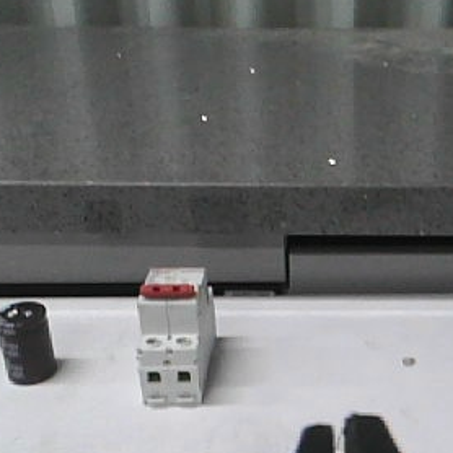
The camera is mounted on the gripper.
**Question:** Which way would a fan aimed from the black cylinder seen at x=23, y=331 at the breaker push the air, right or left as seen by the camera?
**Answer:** right

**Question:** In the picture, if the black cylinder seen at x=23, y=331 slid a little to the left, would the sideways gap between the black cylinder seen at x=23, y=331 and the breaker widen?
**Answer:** yes

